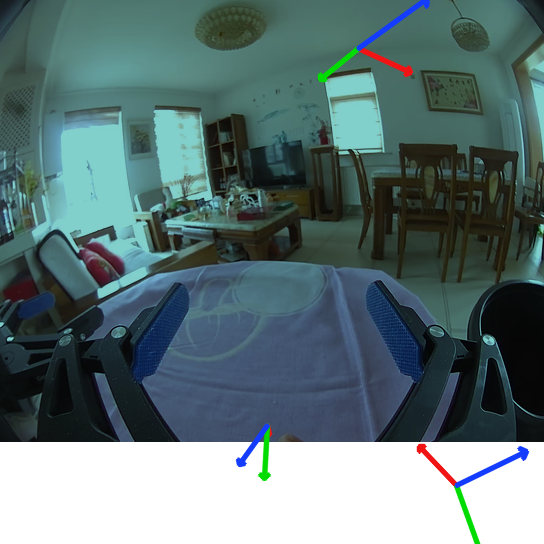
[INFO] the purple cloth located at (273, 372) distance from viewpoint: 0.19 meters
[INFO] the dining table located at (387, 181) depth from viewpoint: 1.62 meters
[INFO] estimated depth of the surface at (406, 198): 1.39 meters
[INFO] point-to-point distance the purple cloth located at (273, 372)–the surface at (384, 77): 3.95 meters
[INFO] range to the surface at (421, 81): 2.36 meters
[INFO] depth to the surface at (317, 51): 2.87 meters
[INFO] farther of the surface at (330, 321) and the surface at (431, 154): the surface at (431, 154)
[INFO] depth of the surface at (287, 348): 0.22 meters
